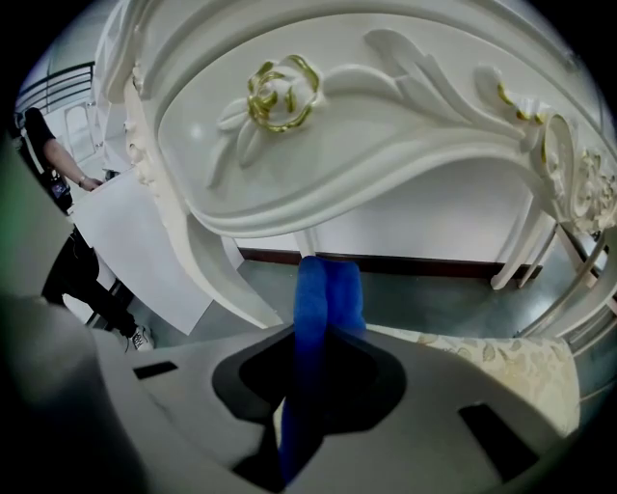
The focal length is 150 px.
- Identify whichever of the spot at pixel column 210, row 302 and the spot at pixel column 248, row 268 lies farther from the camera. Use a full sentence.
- Between the spot at pixel column 210, row 302 and the spot at pixel column 248, row 268, the object deeper in the scene is the spot at pixel column 248, row 268.
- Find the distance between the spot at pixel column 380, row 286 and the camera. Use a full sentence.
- The camera's distance to the spot at pixel column 380, row 286 comes out to 609 mm.
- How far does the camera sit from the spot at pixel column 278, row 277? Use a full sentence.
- In camera coordinates, the spot at pixel column 278, row 277 has a depth of 772 mm.
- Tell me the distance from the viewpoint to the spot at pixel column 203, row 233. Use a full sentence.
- The spot at pixel column 203, row 233 is at a depth of 168 mm.
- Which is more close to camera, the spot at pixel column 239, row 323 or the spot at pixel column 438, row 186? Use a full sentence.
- Looking at the spot at pixel column 239, row 323 and the spot at pixel column 438, row 186, the camera sits closer to the spot at pixel column 438, row 186.
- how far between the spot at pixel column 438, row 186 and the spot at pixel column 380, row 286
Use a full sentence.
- Going straight from the spot at pixel column 438, row 186 to the spot at pixel column 380, row 286 covers 454 mm.
